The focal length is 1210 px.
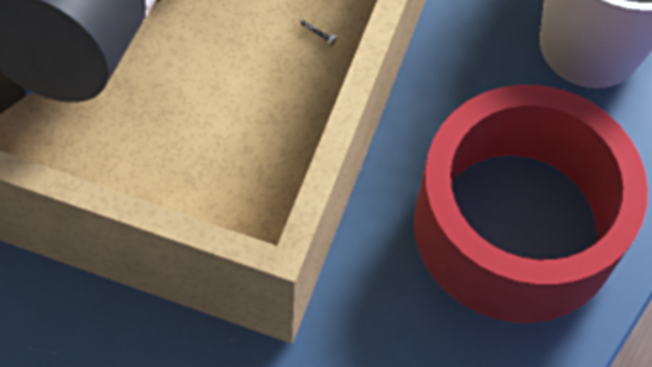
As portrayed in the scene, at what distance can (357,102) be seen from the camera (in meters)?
0.515

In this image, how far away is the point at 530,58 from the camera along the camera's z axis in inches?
24.33

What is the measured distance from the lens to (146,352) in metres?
0.540

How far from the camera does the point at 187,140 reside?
58.6 centimetres

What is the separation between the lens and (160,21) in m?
0.616

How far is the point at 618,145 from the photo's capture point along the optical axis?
54.2 centimetres

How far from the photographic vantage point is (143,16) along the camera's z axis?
20.33 inches

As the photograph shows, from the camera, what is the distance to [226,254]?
0.482 m

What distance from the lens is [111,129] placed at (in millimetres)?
587
